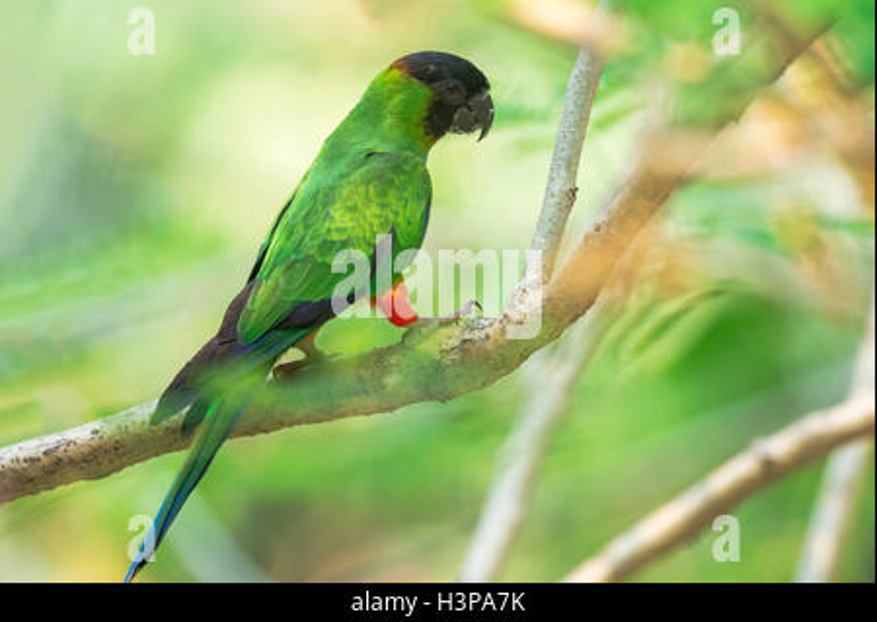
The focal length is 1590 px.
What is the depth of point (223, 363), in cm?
64.5
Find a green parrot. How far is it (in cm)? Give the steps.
Location: (312, 240)
Edge pixels: (125, 580), (460, 61)
Apparent size = √((460 - 125)² + (580 - 61)²) = 618 px
Real size ≈ 29.5 cm
Distance = focal length × real size / apparent size = 1590 × 29.5 / 618 = 75.9 cm
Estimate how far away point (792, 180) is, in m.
1.079
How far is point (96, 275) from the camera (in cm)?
75.0
